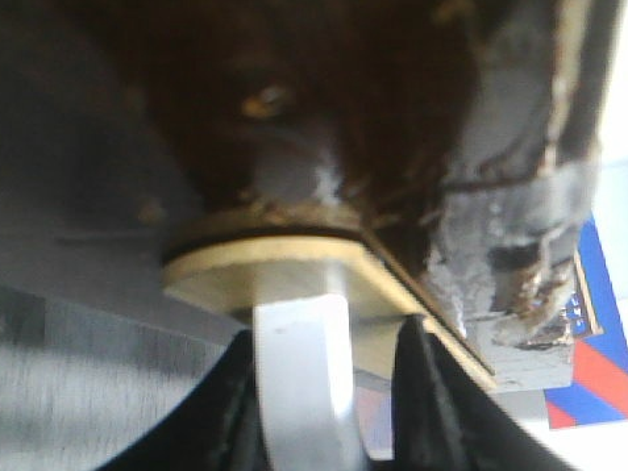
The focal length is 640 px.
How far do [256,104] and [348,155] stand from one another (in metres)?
0.014

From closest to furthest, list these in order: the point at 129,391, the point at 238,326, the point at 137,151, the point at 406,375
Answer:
the point at 137,151 < the point at 406,375 < the point at 238,326 < the point at 129,391

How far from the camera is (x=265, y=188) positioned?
0.076 meters

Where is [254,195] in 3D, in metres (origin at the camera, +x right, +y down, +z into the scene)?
(-0.007, -0.005, 0.077)

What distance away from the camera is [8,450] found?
0.790 ft

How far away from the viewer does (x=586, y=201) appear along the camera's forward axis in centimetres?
9.0

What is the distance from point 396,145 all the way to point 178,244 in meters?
0.036

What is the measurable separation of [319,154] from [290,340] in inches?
1.53

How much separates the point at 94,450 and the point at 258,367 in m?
0.215

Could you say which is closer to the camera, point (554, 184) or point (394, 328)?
point (554, 184)

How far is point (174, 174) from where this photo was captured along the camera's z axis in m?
0.071

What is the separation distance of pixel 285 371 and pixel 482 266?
0.131 ft

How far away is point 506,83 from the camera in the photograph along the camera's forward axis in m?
0.061

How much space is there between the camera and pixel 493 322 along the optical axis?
0.165 m

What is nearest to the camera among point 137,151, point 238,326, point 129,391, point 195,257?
point 137,151

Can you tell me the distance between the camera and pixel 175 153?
67mm

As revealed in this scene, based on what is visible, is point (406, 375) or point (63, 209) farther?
point (406, 375)

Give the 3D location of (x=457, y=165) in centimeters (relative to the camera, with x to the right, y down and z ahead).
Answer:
(1.7, -0.8, 7.5)

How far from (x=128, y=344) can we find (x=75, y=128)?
26.8 cm

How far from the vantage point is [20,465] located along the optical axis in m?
0.245

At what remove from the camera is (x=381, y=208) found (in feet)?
0.272

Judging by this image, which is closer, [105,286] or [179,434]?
[179,434]

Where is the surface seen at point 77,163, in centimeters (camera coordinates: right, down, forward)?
(-2.5, -0.8, 6.9)
